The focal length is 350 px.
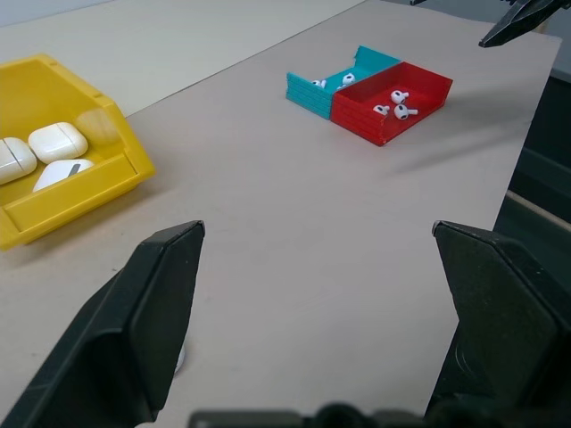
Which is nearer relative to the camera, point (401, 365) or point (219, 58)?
point (401, 365)

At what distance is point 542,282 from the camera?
67 mm

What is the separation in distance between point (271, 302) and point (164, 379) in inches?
5.49

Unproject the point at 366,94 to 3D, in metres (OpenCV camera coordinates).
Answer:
(0.092, -0.138, 0.397)

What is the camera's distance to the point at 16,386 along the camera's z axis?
16.7 centimetres

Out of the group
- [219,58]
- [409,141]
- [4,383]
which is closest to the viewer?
[4,383]

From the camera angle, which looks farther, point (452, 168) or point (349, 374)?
point (452, 168)

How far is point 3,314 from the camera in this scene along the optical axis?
192 millimetres

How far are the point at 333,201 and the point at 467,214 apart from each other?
0.104m

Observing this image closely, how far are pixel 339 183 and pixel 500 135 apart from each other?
193 mm

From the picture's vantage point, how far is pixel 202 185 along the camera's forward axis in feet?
0.902

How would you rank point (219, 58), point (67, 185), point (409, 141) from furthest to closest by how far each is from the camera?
point (219, 58) > point (409, 141) > point (67, 185)

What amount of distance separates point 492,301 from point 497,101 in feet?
1.344

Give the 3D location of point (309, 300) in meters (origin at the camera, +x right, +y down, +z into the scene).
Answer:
(0.014, 0.052, 0.210)

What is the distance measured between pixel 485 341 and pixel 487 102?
40.5 centimetres

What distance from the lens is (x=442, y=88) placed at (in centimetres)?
40.2

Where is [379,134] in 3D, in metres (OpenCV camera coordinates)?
(0.088, -0.076, 0.329)

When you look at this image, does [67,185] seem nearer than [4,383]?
No

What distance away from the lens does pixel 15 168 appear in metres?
0.281

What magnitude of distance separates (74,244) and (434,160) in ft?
0.973

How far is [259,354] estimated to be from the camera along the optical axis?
0.607 feet

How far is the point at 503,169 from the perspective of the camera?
312 mm

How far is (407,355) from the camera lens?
0.622 ft
